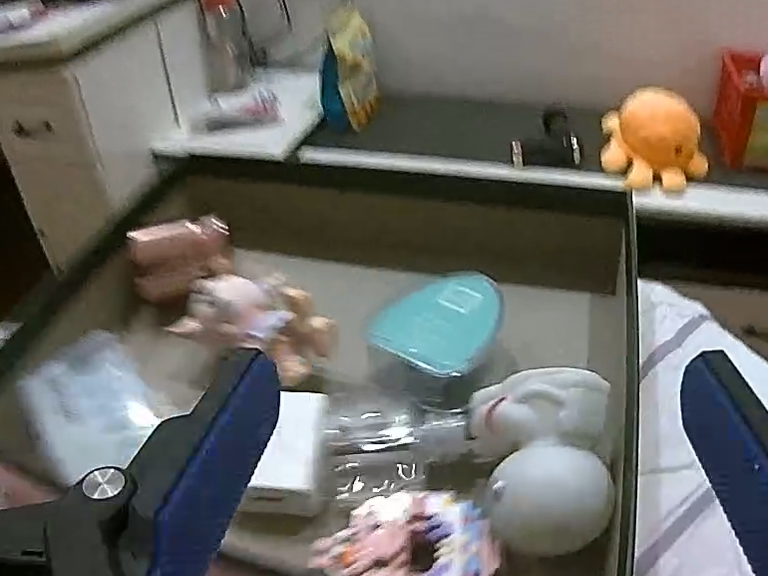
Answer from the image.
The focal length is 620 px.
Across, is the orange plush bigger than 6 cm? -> Yes
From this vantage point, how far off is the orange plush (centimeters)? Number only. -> 96.8
